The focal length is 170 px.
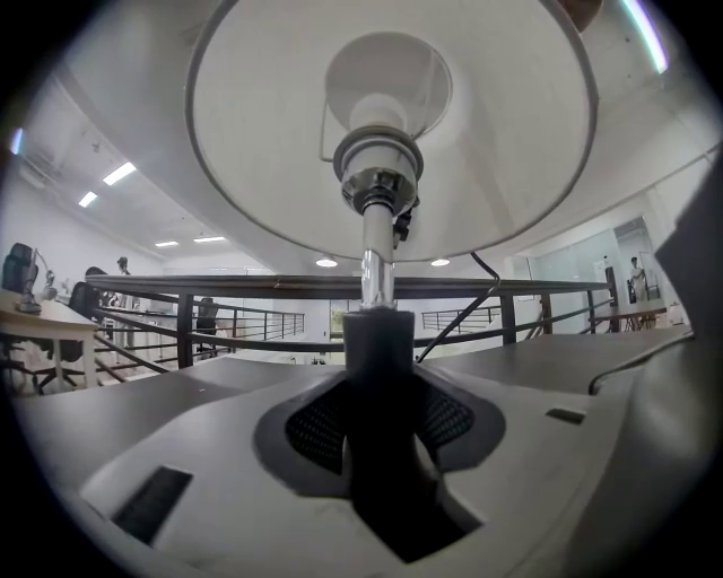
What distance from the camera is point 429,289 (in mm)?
598

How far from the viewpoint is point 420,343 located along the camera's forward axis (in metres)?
0.599
